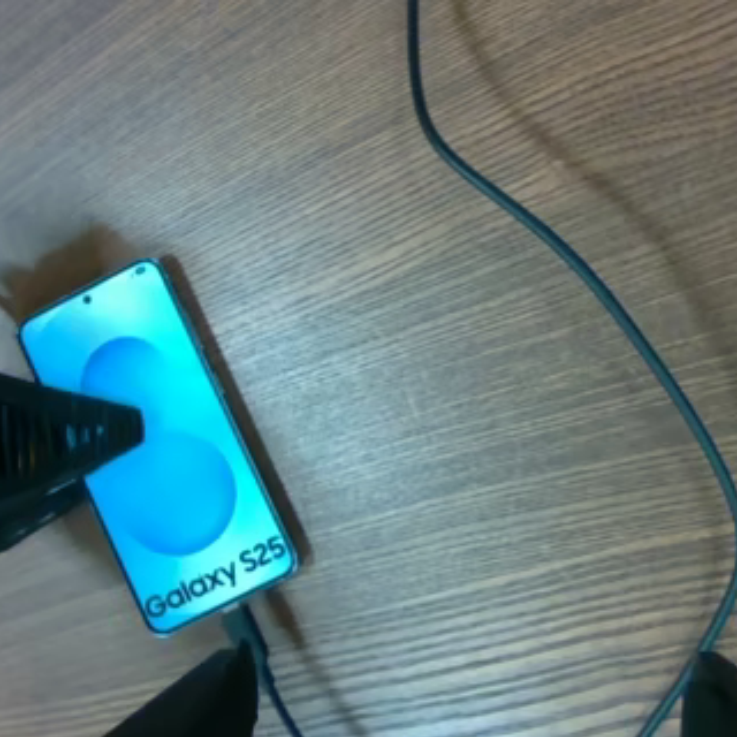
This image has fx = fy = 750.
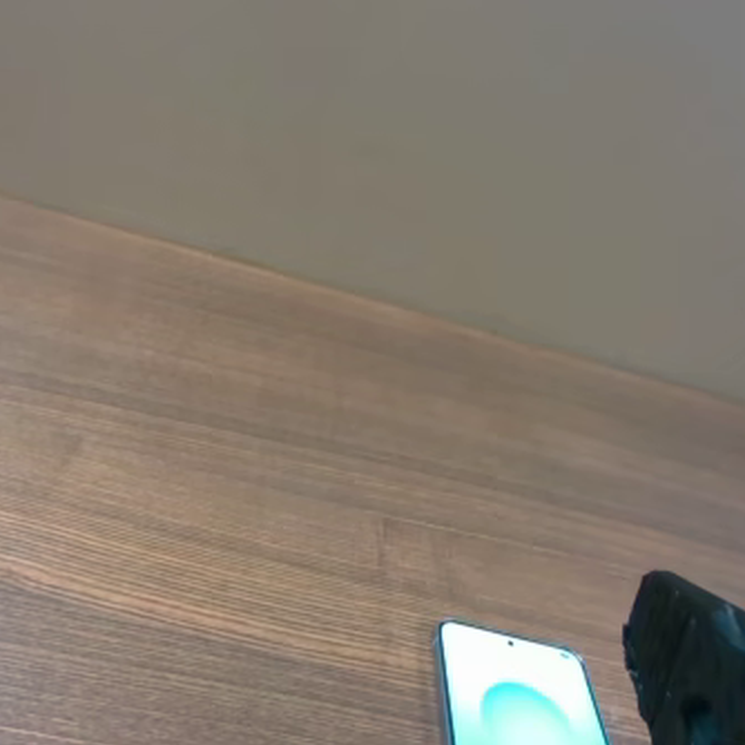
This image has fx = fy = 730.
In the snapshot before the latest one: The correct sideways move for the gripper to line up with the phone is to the left.
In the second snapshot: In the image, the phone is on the right.
